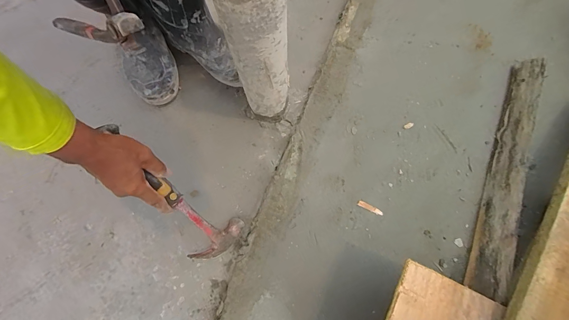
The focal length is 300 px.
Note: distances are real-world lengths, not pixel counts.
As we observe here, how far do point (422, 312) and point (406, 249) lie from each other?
15.8 centimetres

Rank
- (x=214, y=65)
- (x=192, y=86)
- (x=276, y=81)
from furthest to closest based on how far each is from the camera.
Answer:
1. (x=192, y=86)
2. (x=214, y=65)
3. (x=276, y=81)

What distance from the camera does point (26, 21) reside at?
2.102 feet

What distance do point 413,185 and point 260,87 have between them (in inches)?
13.27

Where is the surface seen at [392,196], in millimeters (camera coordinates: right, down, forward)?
(200, 67, 549)

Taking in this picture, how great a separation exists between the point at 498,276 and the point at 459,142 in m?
0.240

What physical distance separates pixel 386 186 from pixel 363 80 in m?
0.219

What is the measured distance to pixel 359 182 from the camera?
0.553m

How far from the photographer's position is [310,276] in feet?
1.703

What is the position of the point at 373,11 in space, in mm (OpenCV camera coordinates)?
(189, -314, 629)

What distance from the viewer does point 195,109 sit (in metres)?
0.605

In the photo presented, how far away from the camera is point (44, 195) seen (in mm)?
553

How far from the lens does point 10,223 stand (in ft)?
1.770

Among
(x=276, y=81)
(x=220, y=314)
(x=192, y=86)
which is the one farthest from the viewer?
(x=192, y=86)

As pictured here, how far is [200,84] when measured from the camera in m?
0.617

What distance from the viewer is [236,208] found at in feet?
1.843

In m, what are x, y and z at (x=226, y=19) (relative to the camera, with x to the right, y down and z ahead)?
(-0.058, -0.139, 0.294)

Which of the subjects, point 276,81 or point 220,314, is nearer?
point 276,81

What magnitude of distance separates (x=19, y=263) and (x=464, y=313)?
728 mm

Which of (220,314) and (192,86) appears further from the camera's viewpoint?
(192,86)

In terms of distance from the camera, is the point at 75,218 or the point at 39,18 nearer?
the point at 75,218

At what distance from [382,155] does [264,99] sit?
0.835 feet

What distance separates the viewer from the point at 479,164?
0.563 meters
